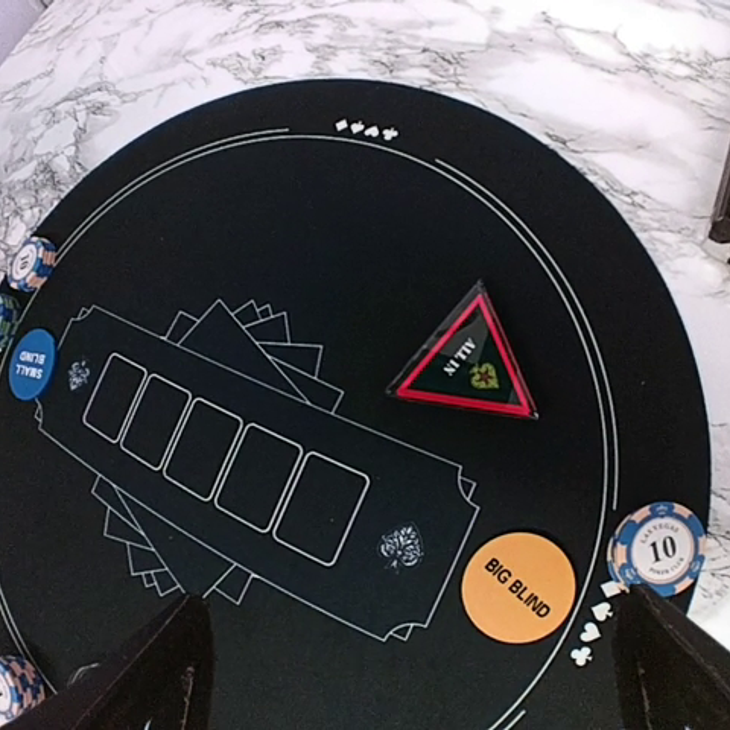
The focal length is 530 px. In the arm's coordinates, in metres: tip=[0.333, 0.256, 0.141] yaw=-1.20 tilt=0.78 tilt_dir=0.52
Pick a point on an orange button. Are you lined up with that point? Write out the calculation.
Orange button: at (519, 578)
Where the gripper would land if lowered vertically: (459, 570)
Gap right in the picture ~ 0.025 m
Gap up in the picture ~ -0.004 m
Picture right, in the arm's axes = (cos(yaw), sin(yaw)) = (cos(-1.20), sin(-1.20)) = (0.362, -0.932)
Picture up, in the arm's axes = (-sin(yaw), cos(yaw)) = (0.932, 0.362)
Move = gap right * picture right + gap up * picture up = 0.025 * (0.362, -0.932) + (-0.004) * (0.932, 0.362) = (0.005, -0.025) m
New position = tip + move = (0.333, 0.256) + (0.005, -0.025) = (0.338, 0.231) m
Distance to move = sqrt(0.005**2 + (-0.025)**2) = 0.025 m
Lined up (within 0.02 m)? 0.025 >= 0.02, so no
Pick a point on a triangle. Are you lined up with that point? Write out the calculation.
Triangle: at (464, 368)
Where the gripper would land if lowered vertically: (459, 570)
Gap right in the picture ~ 0.006 m
Gap up in the picture ~ 0.089 m
Picture right, in the arm's axes = (cos(yaw), sin(yaw)) = (cos(-1.20), sin(-1.20)) = (0.362, -0.932)
Picture up, in the arm's axes = (-sin(yaw), cos(yaw)) = (0.932, 0.362)
Move = gap right * picture right + gap up * picture up = 0.006 * (0.362, -0.932) + 0.089 * (0.932, 0.362) = (0.085, 0.027) m
New position = tip + move = (0.333, 0.256) + (0.085, 0.027) = (0.418, 0.283) m
Distance to move = sqrt(0.085**2 + 0.027**2) = 0.089 m
Lined up (within 0.02 m)? 0.089 >= 0.02, so no
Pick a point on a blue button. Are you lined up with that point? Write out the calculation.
Blue button: at (35, 353)
Where the gripper would land if lowered vertically: (459, 570)
Gap right in the picture ~ -0.270 m
Gap up in the picture ~ 0.117 m
Picture right, in the arm's axes = (cos(yaw), sin(yaw)) = (cos(-1.20), sin(-1.20)) = (0.362, -0.932)
Picture up, in the arm's axes = (-sin(yaw), cos(yaw)) = (0.932, 0.362)
Move = gap right * picture right + gap up * picture up = -0.270 * (0.362, -0.932) + 0.117 * (0.932, 0.362) = (0.011, 0.294) m
New position = tip + move = (0.333, 0.256) + (0.011, 0.294) = (0.344, 0.550) m
Distance to move = sqrt(0.011**2 + 0.294**2) = 0.294 m
Lined up (within 0.02 m)? 0.294 >= 0.02, so no
